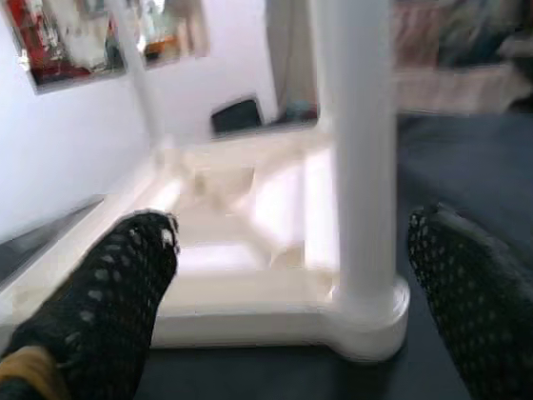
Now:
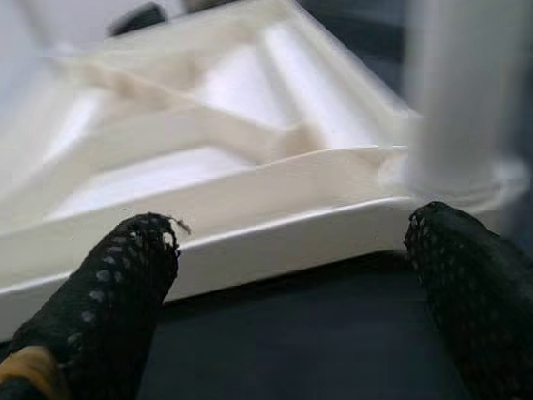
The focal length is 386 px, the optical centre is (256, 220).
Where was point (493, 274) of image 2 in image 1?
on the gripper
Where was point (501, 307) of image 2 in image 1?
on the gripper
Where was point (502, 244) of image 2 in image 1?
on the gripper
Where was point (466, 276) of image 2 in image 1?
on the gripper
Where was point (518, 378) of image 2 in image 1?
on the gripper
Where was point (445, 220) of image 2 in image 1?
on the gripper
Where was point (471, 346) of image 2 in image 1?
on the gripper
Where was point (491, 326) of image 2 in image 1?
on the gripper
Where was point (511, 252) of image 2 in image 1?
on the gripper
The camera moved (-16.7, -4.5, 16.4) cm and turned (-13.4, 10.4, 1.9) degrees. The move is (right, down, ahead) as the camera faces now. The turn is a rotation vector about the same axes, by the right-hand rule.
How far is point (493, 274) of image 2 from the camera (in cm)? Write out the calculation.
Match in image 1: it moves with the camera, so can't triangulate
Depth ≈ 6.7 cm
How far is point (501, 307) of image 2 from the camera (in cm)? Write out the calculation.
Match in image 1: it moves with the camera, so can't triangulate
Depth ≈ 6.4 cm
